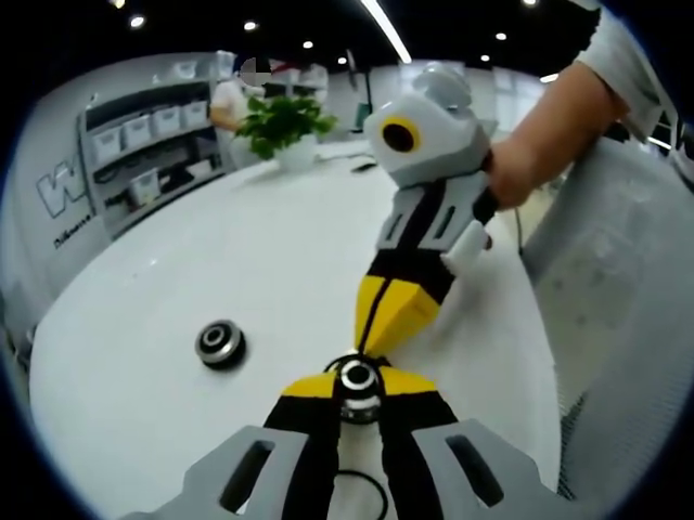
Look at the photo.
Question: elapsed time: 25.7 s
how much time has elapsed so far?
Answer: 25.7 seconds have elapsed.

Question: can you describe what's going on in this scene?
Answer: two grippers with yellow and black fingers meet over a white table, around a small round metal part. a person's arm reaches in from the right to hold one of the grippers. behind the table there's a leafy plant, some shelves with bins, and another person in a light top.

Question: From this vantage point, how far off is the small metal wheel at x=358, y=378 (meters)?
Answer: 0.120 m

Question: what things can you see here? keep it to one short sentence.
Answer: there are two grippers, a couple of round metal parts, a white table, a green plant, shelves with bins and two people.

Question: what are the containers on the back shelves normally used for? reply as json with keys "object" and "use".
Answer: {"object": "bins", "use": "storing and organizing small items"}

